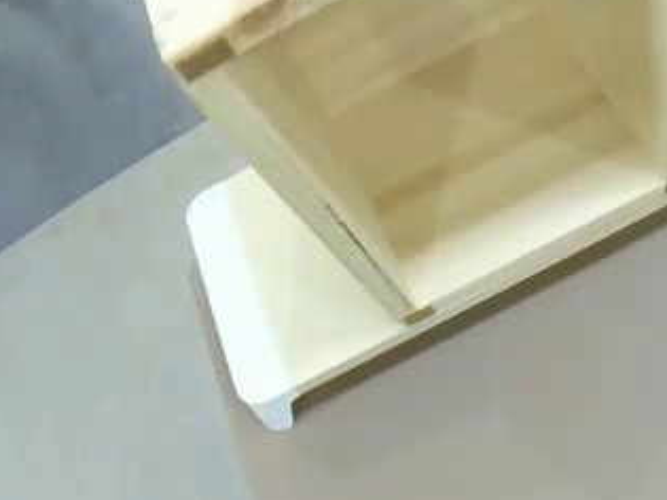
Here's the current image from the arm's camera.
Q: What's the depth to the spot at pixel (22, 22)? Round it.
A: about 242 cm
Q: How far away does the spot at pixel (388, 240) sit from the point where this was shot? Round it.
A: about 51 cm
Q: Does the spot at pixel (1, 179) or the spot at pixel (210, 149) sit farther from the camera?
A: the spot at pixel (1, 179)
Q: How much distance lies between the spot at pixel (388, 240) and the spot at pixel (1, 179), point to point? Round it.
A: about 189 cm
Q: From this vantage point, how far off is the spot at pixel (293, 469)? Round it.
A: about 54 cm
